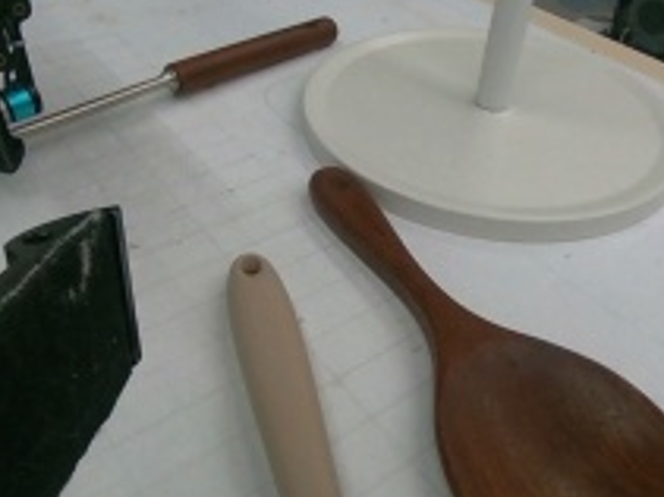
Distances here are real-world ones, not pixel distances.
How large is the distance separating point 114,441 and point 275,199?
0.133 m

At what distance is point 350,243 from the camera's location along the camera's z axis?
288mm

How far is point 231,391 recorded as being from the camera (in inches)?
9.28

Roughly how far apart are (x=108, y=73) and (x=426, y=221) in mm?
221

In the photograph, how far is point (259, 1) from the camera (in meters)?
0.505

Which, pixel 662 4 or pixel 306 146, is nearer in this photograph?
pixel 306 146

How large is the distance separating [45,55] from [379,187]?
0.244 meters

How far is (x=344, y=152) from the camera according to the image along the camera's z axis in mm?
327

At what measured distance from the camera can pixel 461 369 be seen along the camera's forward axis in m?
0.225

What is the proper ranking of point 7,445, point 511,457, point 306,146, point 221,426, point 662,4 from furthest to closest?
point 662,4, point 306,146, point 221,426, point 511,457, point 7,445

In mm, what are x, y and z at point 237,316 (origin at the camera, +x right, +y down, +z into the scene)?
(-33, 23, 247)

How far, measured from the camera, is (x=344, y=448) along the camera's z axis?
21.9cm

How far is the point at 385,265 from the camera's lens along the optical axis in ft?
0.885

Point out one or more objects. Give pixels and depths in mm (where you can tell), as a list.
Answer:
- pale utensil handle (287, 419): 209 mm
- table (114, 212)

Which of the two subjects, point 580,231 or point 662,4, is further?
point 662,4

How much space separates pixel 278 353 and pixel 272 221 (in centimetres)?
9.1

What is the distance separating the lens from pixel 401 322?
10.24 inches

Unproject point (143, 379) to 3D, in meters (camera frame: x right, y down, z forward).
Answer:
(-0.063, 0.044, 0.239)
